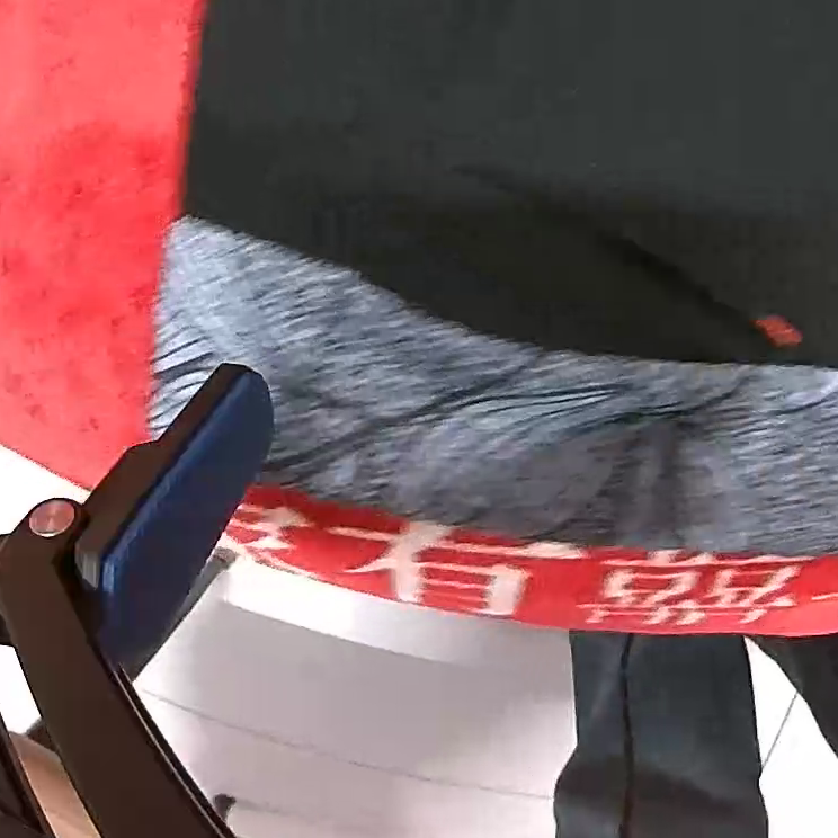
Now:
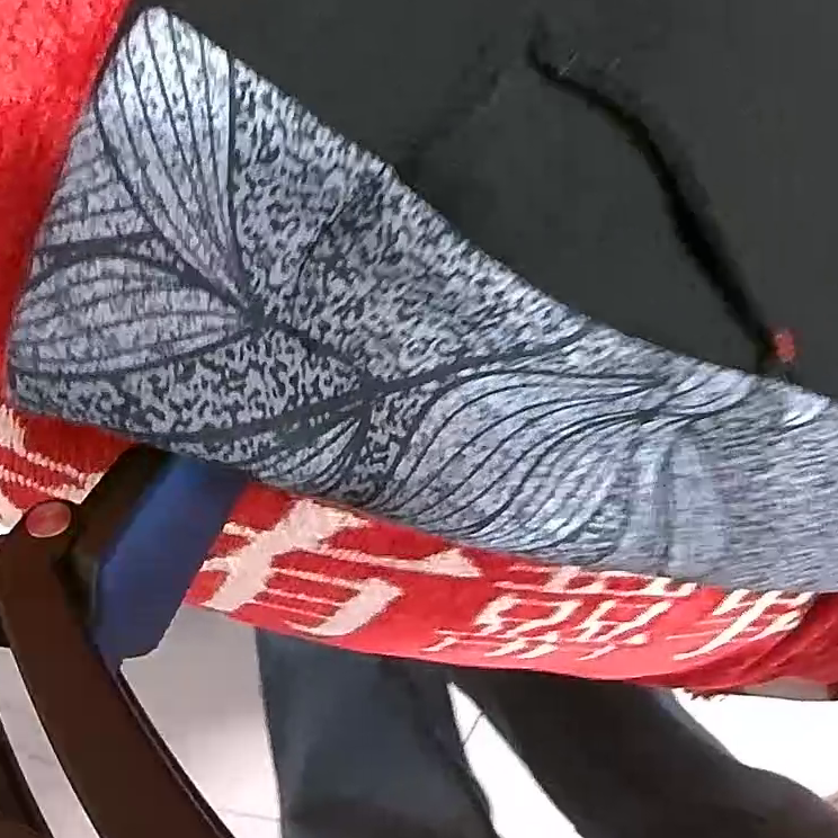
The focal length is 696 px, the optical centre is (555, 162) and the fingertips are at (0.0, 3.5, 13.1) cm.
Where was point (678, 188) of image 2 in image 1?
[596, 226]
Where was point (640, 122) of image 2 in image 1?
[525, 188]
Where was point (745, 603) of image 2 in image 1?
out of view
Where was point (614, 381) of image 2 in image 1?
[579, 394]
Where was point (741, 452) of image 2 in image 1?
[753, 438]
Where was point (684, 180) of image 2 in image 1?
[596, 219]
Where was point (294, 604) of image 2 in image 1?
[454, 590]
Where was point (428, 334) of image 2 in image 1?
[415, 381]
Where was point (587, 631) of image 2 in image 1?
[722, 597]
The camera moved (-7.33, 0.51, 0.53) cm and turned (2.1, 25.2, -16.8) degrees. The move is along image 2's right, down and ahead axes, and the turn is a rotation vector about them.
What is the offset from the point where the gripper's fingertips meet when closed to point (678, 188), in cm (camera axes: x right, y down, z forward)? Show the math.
Match in image 1: (596, 226)
Lens distortion: small
With the camera's turn undone = (596, 226) rotated by (-2.1, -25.2, 16.8) degrees = (253, 220)
Shift in x = 253 - 678 = -425 px
Pixels from centre = 253 - 555 = -302 px
Depth = (focal length * move right - pixels from centre * move ahead) / shift = (696 * (-7.33) - (-302) * 0.53) / (-425) = (-5101.68 - (-160.06)) / (-425) = -4941.62 / (-425) = 11.6 cm
Right of the camera = (x - centre x) * depth / focal length = (678 - 555) * 11.6 / 696 = 2.0 cm
Down from the camera = (y - centre y) * depth / focal length = (188 - 162) * 11.6 / 696 = 0.4 cm
From the fingertips = (right, down, depth) - fingertips = (2.0, 0.4, 11.6) - (0.0, 3.5, 13.1) = (2.0, -3.1, -1.5) cm
Between the fingers? no
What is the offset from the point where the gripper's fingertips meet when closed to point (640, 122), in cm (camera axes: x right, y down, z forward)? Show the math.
Match in image 1: (525, 188)
Lens distortion: small
With the camera's turn undone = (525, 188) rotated by (-2.1, -25.2, 16.8) degrees = (183, 158)
Shift in x = 183 - 640 = -457 px
Pixels from centre = 183 - 555 = -372 px
Depth = (focal length * move right - pixels from centre * move ahead) / shift = (696 * (-7.33) - (-372) * 0.53) / (-457) = (-5101.68 - (-197.16)) / (-457) = -4904.52 / (-457) = 10.7 cm
Right of the camera = (x - centre x) * depth / focal length = (640 - 555) * 10.7 / 696 = 1.3 cm
Down from the camera = (y - centre y) * depth / focal length = (122 - 162) * 10.7 / 696 = -0.6 cm
From the fingertips = (right, down, depth) - fingertips = (1.3, -0.6, 10.7) - (0.0, 3.5, 13.1) = (1.3, -4.1, -2.4) cm
Between the fingers? no
